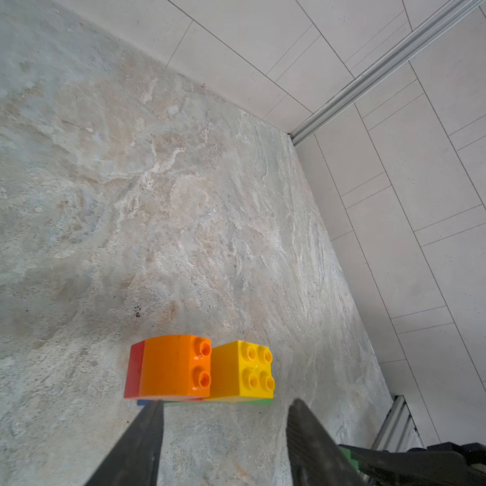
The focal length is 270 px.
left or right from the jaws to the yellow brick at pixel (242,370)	right
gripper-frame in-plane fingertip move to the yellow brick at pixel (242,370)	1.1cm to the right, 4.7cm down
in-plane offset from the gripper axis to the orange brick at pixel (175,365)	2.8cm to the left, 3.3cm down
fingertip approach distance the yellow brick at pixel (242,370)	5.7cm
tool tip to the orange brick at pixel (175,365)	6.4cm
